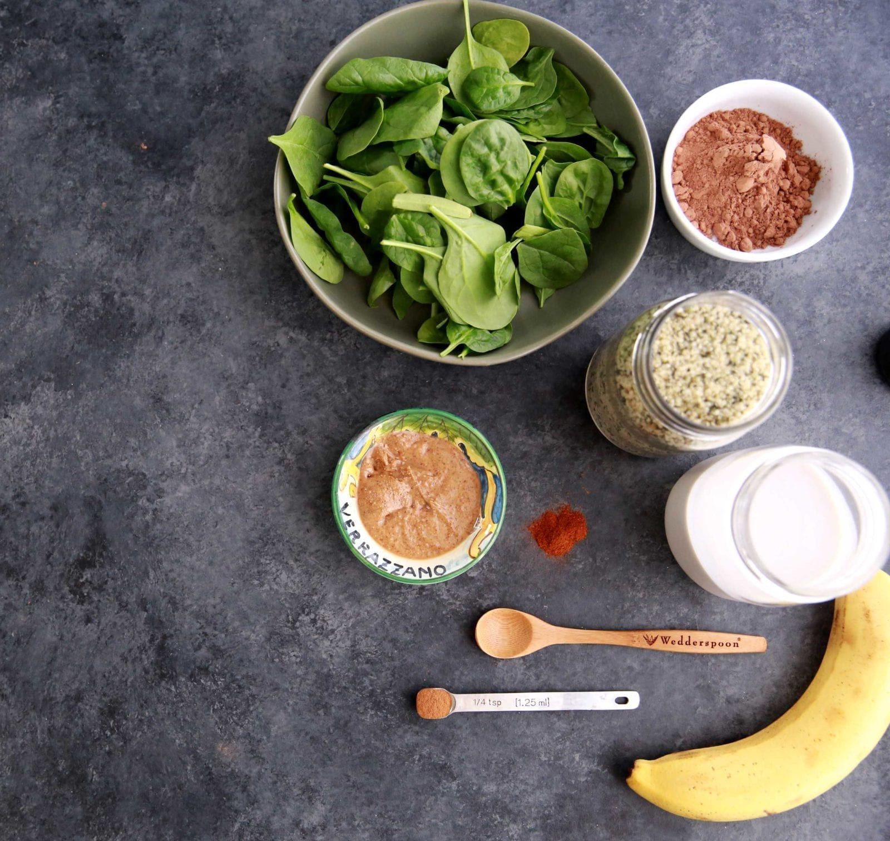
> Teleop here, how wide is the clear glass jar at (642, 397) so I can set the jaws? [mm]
60 mm
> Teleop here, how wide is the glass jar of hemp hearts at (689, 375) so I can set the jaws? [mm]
83 mm
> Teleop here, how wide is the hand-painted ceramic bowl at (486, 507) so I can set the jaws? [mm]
78 mm
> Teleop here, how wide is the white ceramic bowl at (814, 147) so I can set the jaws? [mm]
84 mm
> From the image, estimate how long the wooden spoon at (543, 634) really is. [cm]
That's around 13.3 cm.
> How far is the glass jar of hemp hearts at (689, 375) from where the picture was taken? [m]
Somewhere near 0.389 m.
